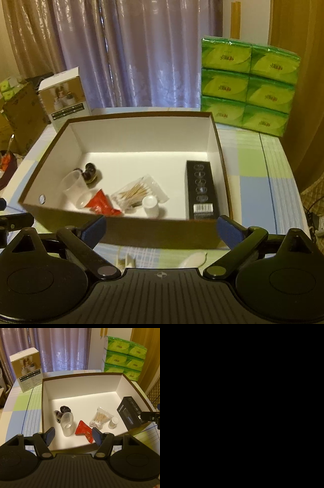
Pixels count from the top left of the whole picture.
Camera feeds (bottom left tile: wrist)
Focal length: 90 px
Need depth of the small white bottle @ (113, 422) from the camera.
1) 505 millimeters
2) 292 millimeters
2
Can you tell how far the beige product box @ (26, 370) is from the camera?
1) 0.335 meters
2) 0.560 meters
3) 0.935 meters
1
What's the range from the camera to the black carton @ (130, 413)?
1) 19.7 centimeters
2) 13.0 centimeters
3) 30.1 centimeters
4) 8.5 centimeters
3
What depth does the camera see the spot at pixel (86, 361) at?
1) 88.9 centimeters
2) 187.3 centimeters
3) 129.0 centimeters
3
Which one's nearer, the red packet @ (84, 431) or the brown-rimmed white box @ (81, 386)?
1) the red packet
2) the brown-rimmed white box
1
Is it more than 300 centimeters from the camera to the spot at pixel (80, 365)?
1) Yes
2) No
2
